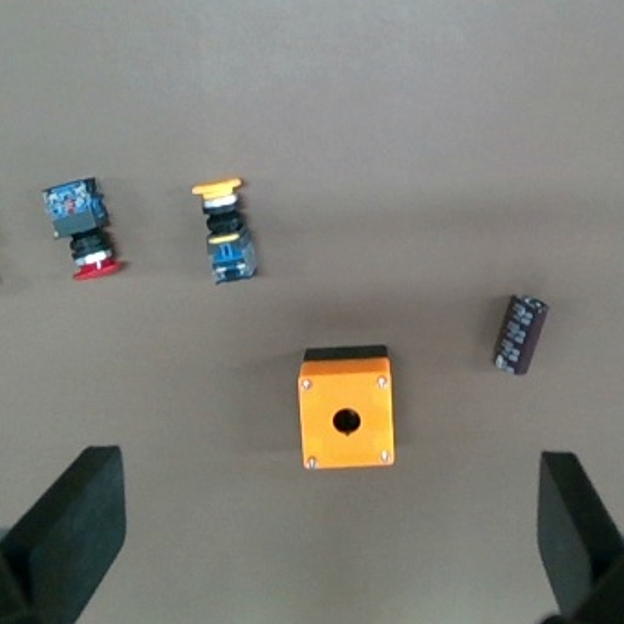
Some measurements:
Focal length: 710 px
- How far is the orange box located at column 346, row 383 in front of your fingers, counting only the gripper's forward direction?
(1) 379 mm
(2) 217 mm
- (1)
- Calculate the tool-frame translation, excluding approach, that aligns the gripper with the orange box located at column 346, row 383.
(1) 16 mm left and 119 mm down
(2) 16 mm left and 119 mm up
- (1)
